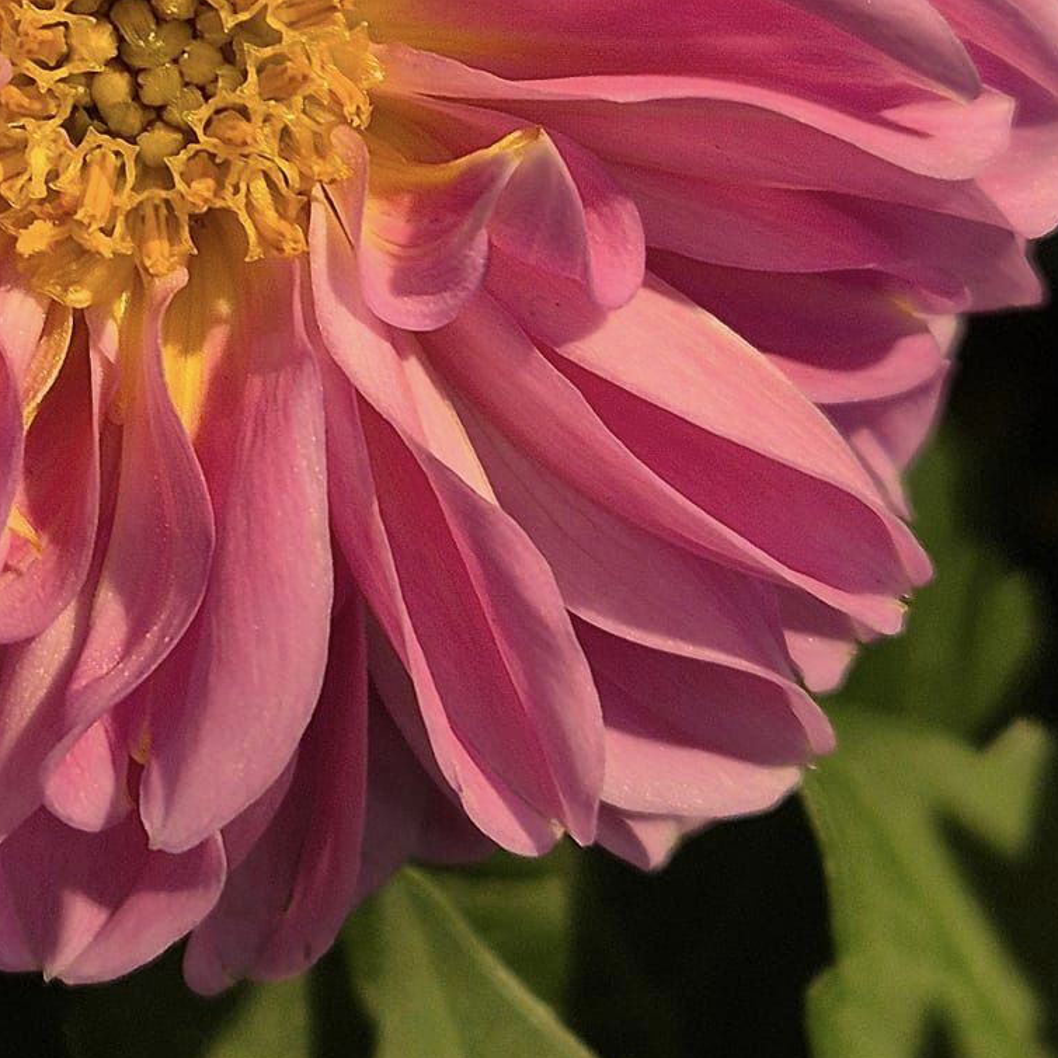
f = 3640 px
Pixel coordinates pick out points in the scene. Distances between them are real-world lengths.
1. I'm wondering how far the spot at pixel <319, 368> is from the spot at pixel <994, 1001>.
80 mm.
2. By what amount is the spot at pixel <994, 1001> deeper than the yellow flower center at pixel <157, 61>?
35 mm.
3. depth of the magenta petal at pixel <249, 581>
184 mm.
4. How much distance separates the camera from the spot at pixel <560, 424>?
190 mm.
5. I'd like the distance from the camera to the spot at pixel <403, 289>.
193 mm.
6. distance camera the spot at pixel <319, 368>
191 mm.
